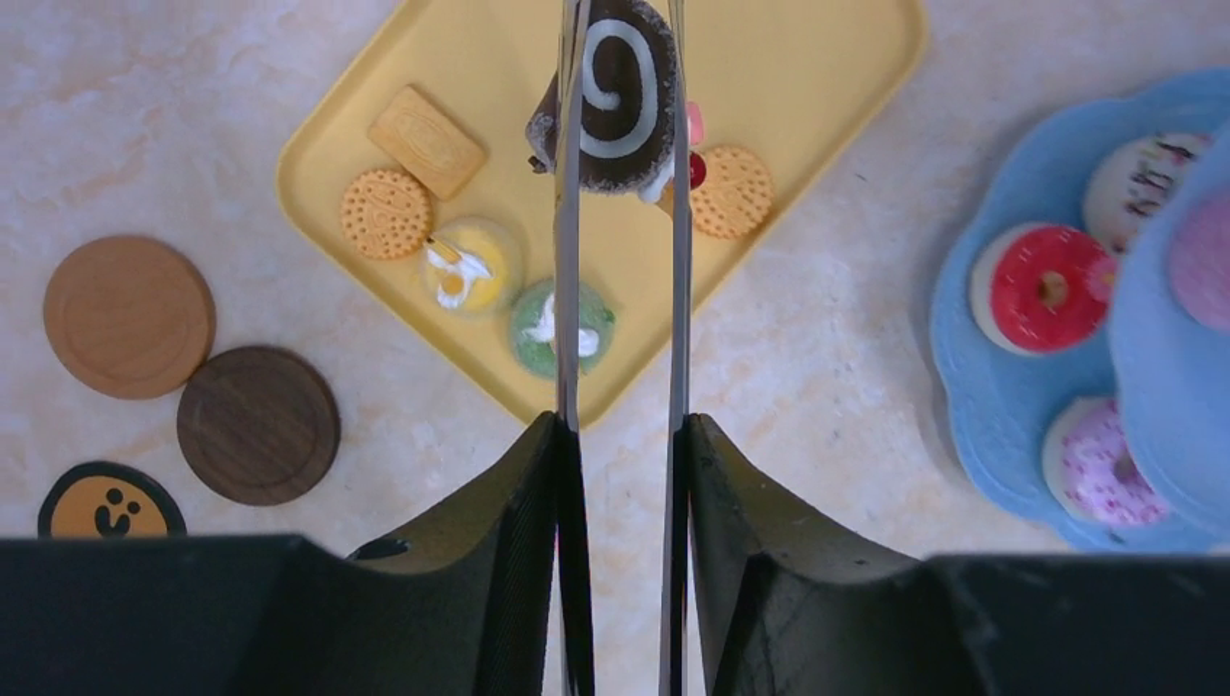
### The gripper is over the pink donut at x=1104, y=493 and must go to the green cake. Which way across the image should it move, right or left?
Left.

### To protect a centred gripper from the orange biscuit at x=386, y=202, on which side should a bumper pad go, left or right?
Left.

### If this photo were rotated 90 degrees counterclockwise, would the orange biscuit end up nearer the top or bottom?
Bottom.

### From the camera's view, to catch the green cake before it topples sideways into the pink donut, put the support on its right or left side?
Right.

